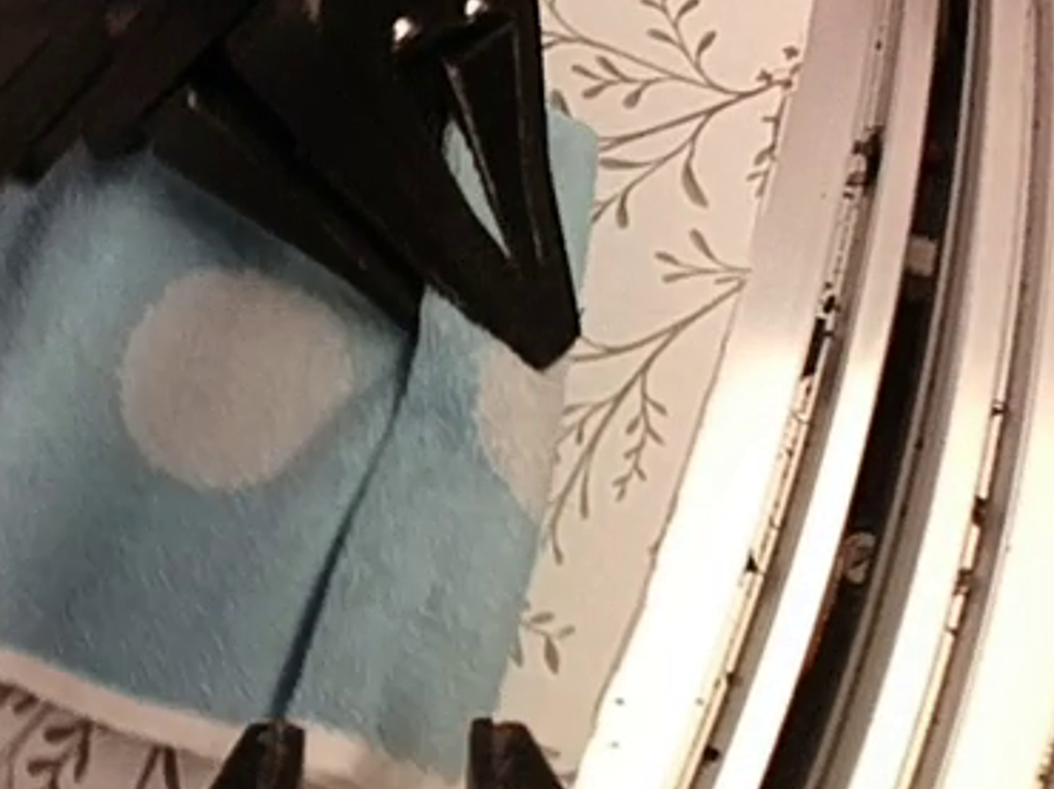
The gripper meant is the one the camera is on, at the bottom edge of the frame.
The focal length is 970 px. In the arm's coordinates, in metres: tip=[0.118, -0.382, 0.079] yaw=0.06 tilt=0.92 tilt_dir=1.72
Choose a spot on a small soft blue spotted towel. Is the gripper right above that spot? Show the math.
Small soft blue spotted towel: pixel (138, 468)
Where the gripper would land: (433, 750)
Gap right in the image ≈ -0.055 m
Gap up in the image ≈ 0.051 m
Image right, in the arm's axes = (cos(yaw), sin(yaw)) = (cos(0.06), sin(0.06)) = (0.998, 0.060)
Image up, in the arm's axes = (-sin(yaw), cos(yaw)) = (-0.060, 0.998)
Move = gap right · image right + gap up · image up = -0.055 · (0.998, 0.060) + 0.051 · (-0.060, 0.998) = (-0.058, 0.048) m
Goal = tip + move = (0.118, -0.382) + (-0.058, 0.048) = (0.060, -0.334) m
Length of the move = √((-0.058)² + 0.048²) = 0.075 m
Lined up (within 0.02 m)? 0.075 ≥ 0.02, so no
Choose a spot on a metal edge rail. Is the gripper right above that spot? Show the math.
Metal edge rail: pixel (656, 713)
Where the gripper would land: (433, 750)
Gap right in the image ≈ 0.039 m
Gap up in the image ≈ 0.006 m
Image right, in the arm's axes = (cos(yaw), sin(yaw)) = (cos(0.06), sin(0.06)) = (0.998, 0.060)
Image up, in the arm's axes = (-sin(yaw), cos(yaw)) = (-0.060, 0.998)
Move = gap right · image right + gap up · image up = 0.039 · (0.998, 0.060) + 0.006 · (-0.060, 0.998) = (0.039, 0.008) m
Goal = tip + move = (0.118, -0.382) + (0.039, 0.008) = (0.157, -0.374) m
Length of the move = √(0.039² + 0.008²) = 0.040 m
Lined up (within 0.02 m)? 0.040 ≥ 0.02, so no
